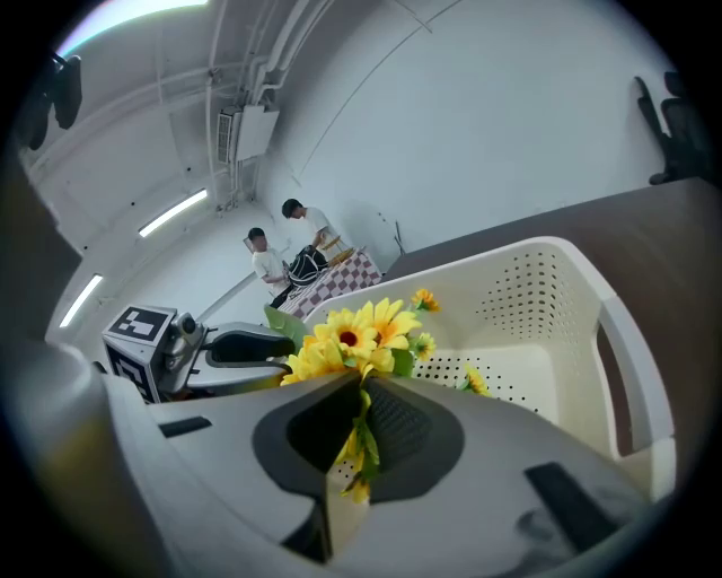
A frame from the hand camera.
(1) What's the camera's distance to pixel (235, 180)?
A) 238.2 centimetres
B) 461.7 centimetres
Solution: A) 238.2 centimetres
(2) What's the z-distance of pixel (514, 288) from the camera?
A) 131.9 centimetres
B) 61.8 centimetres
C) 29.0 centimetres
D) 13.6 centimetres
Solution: D) 13.6 centimetres
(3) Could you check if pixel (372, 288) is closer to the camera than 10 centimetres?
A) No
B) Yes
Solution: A) No
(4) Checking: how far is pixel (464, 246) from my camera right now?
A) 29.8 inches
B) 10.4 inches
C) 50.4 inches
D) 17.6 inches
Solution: D) 17.6 inches
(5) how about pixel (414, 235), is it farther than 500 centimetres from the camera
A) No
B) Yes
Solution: A) No
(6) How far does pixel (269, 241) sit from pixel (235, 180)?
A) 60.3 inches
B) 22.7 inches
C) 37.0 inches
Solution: A) 60.3 inches
